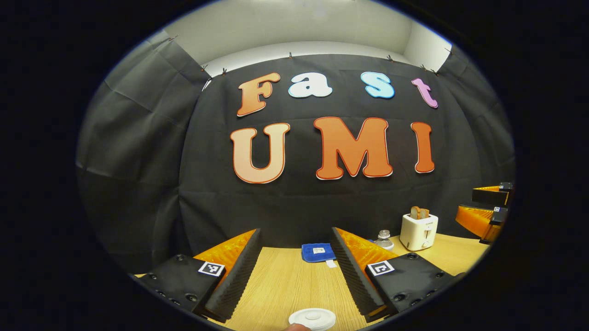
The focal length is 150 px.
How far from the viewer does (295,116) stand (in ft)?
2.259

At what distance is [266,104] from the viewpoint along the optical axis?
2.378 ft

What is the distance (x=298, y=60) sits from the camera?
0.732 meters

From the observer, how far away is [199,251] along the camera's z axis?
634 millimetres

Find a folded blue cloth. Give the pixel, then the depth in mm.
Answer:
(317, 252), 556 mm

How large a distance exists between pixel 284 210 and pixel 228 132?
57.0 cm

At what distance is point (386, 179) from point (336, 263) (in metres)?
0.480

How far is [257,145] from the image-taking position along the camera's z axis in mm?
710

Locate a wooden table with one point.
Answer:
[285,280]

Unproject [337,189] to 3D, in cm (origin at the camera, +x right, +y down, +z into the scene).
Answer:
(19.3, 10.8, 64.3)

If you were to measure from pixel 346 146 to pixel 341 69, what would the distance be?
583mm

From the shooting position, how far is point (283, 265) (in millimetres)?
496

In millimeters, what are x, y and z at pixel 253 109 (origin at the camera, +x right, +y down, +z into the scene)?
(-225, -368, 731)

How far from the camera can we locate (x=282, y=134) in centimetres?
68.5

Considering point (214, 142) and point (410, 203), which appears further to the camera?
point (214, 142)

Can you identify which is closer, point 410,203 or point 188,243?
point 410,203

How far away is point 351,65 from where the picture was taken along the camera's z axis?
669 mm

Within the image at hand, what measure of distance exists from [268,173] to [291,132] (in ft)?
0.809

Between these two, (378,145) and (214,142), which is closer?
(378,145)

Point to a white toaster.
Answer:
(418,231)
